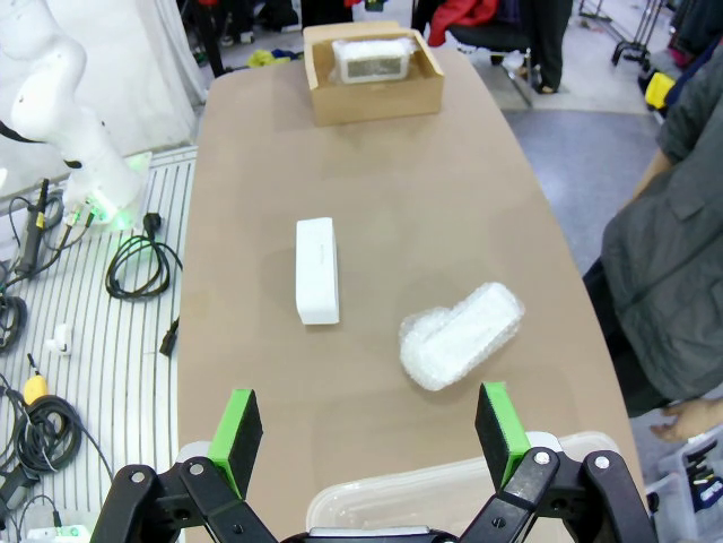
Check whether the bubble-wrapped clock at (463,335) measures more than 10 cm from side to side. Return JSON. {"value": false}
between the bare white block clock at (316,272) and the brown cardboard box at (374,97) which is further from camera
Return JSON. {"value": "brown cardboard box"}
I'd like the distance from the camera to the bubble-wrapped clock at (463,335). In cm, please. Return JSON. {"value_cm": 44.3}
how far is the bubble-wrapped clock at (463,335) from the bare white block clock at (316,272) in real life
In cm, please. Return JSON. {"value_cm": 19.1}
